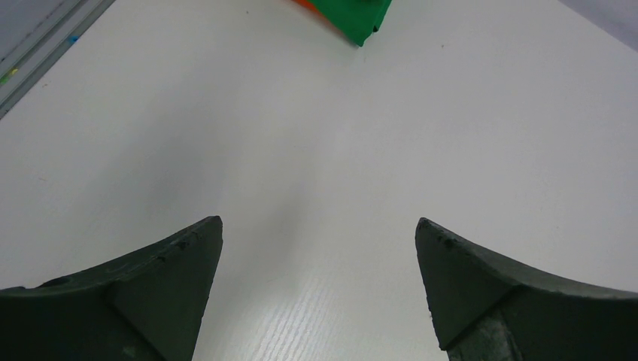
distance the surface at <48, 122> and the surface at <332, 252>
26.9 cm.
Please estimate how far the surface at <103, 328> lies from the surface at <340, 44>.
35.9 cm.
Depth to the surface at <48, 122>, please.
27.0 cm.
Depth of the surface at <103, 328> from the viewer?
7.0 cm.
